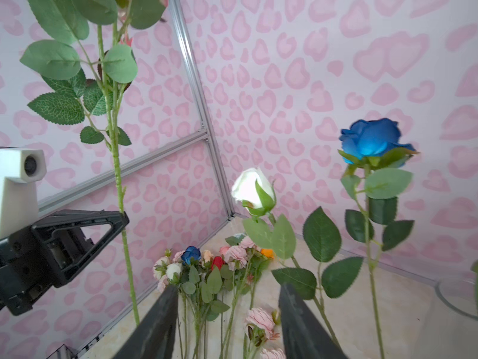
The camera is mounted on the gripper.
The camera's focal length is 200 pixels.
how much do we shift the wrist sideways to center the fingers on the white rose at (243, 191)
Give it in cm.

2.3 to the right

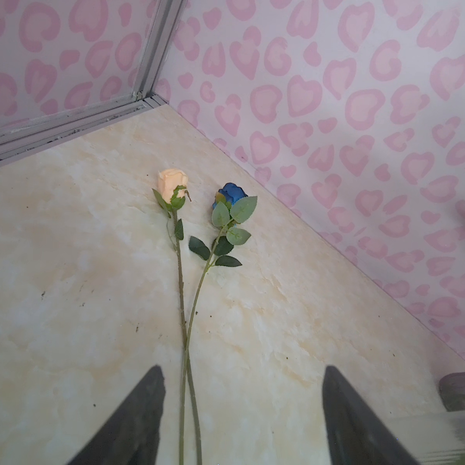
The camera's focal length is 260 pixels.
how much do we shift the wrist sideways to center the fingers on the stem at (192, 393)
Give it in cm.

4.9 to the left

